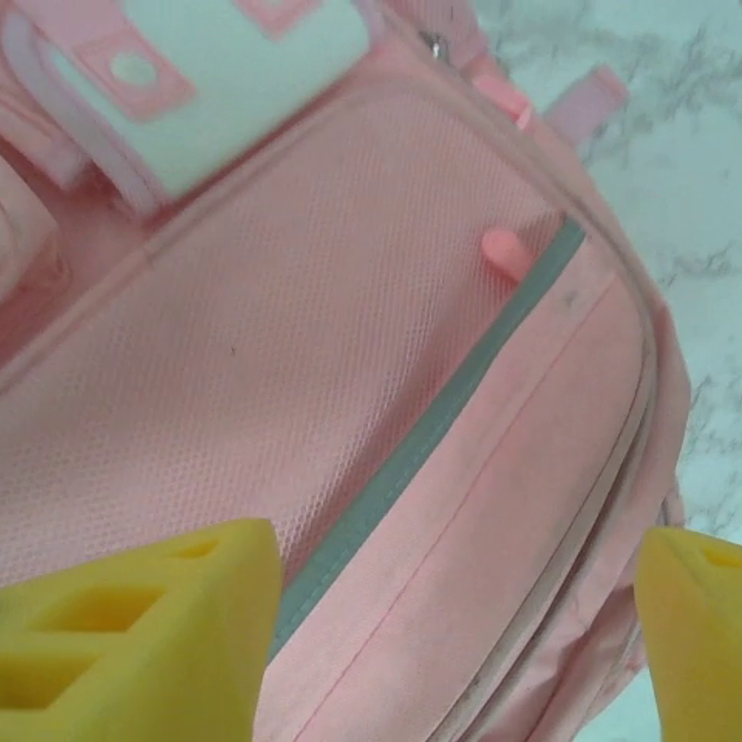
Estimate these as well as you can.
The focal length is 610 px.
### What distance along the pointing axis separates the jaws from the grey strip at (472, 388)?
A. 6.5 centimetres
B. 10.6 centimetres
B.

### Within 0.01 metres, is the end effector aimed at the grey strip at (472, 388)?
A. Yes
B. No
B.

